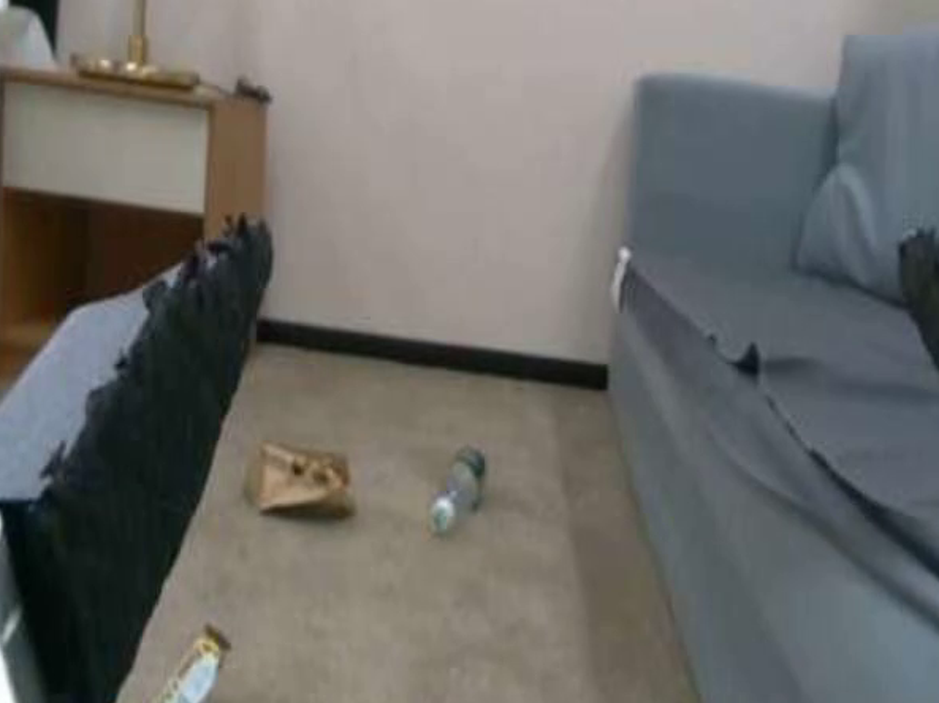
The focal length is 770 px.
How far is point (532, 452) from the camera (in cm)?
147.9
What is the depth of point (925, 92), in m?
1.377
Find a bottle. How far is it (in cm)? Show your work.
Location: (455, 486)
Opposite edges: (439, 534), (482, 453)
Apparent size = √((482 − 439)² + (534 − 453)²) = 92 px
Physical size ≈ 14.4 cm
Distance from the camera = focal length × physical size ÷ apparent size = 770 × 14.4 ÷ 92 = 120.5 cm
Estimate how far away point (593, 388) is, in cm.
186.6
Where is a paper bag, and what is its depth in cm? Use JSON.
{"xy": [303, 482], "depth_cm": 113.4}
